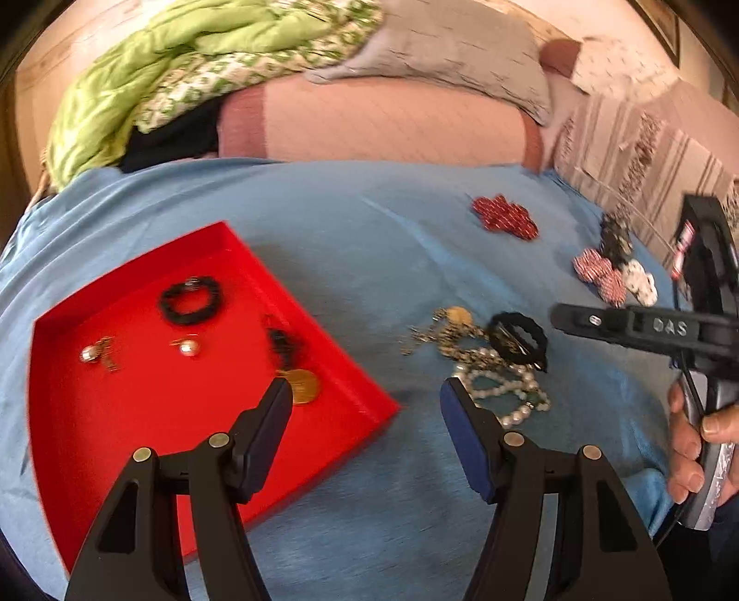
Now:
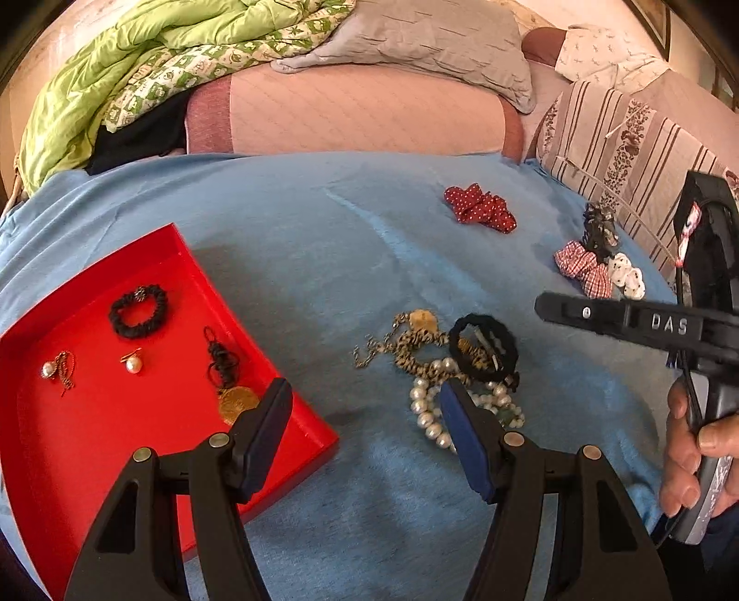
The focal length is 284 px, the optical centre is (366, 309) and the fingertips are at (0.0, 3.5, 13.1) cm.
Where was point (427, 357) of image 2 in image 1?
[467, 346]
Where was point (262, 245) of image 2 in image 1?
[307, 245]
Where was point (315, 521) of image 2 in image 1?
[370, 490]
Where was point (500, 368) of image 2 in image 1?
[530, 357]
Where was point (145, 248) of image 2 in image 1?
[195, 242]
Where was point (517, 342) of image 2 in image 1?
[546, 334]
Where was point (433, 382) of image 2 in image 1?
[472, 367]
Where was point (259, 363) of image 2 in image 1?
[320, 347]
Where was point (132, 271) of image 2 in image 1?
[181, 263]
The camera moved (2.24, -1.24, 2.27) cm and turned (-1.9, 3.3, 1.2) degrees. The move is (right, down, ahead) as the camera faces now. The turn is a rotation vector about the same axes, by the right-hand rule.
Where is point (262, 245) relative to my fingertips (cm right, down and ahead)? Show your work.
Match in image 1: (307, 245)
Lens distortion: too large to triangulate
Estimated depth ≈ 25.4 cm
Right of the camera ≈ -10.0 cm
Down from the camera ≈ -6.1 cm
Offset = (right, down, depth) − fingertips = (-10.0, -6.1, 25.4) − (0.0, 3.5, 13.1) = (-10.0, -9.6, 12.3) cm
Between the fingers? no
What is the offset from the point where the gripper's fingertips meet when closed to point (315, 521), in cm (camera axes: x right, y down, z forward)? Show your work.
Match in image 1: (370, 490)
Lens distortion: too large to triangulate
Estimated depth ≈ 11.4 cm
Right of the camera ≈ -2.6 cm
Down from the camera ≈ 10.8 cm
Offset = (right, down, depth) − fingertips = (-2.6, 10.8, 11.4) − (0.0, 3.5, 13.1) = (-2.6, 7.3, -1.7) cm
Between the fingers? no
